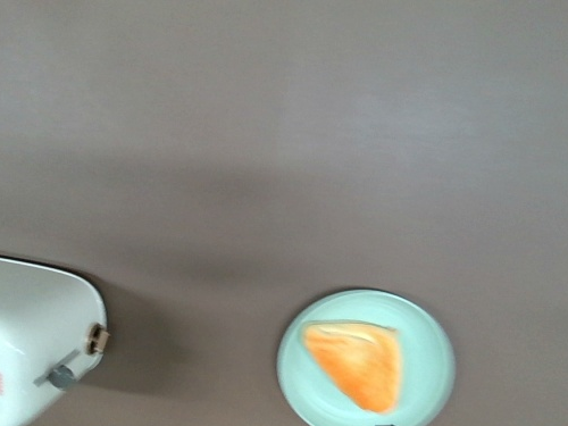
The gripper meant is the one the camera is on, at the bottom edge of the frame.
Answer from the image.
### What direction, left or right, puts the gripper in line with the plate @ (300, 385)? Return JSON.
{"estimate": "right"}

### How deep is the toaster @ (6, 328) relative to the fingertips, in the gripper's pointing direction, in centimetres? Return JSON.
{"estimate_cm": 24.5}

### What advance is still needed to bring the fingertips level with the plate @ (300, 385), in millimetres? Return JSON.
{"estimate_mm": 377}

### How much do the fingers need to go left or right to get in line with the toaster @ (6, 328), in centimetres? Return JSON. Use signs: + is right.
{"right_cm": -24.2}

